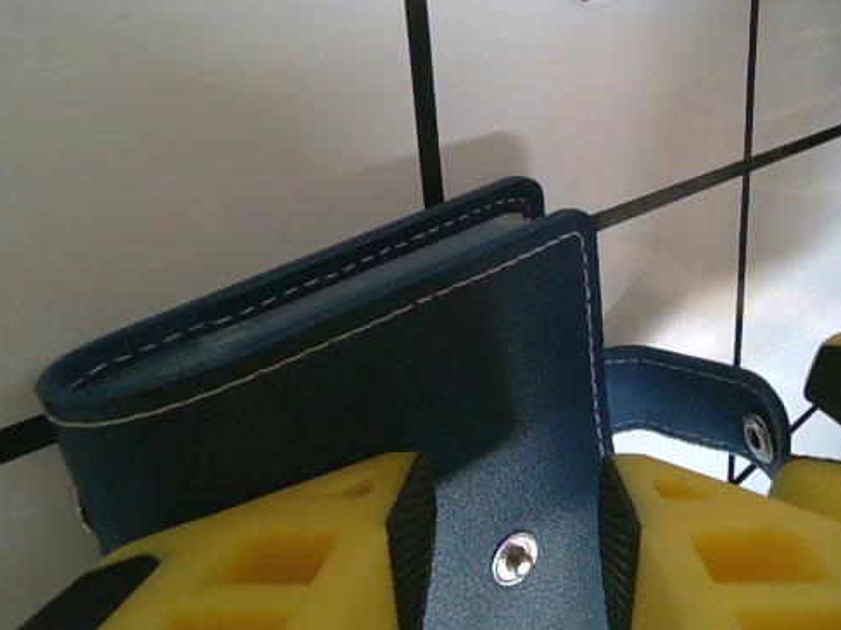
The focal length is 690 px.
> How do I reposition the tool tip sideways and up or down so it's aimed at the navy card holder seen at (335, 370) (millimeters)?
The end effector points straight at the navy card holder seen at (335, 370) after shifting 21 mm to the left and 22 mm up.
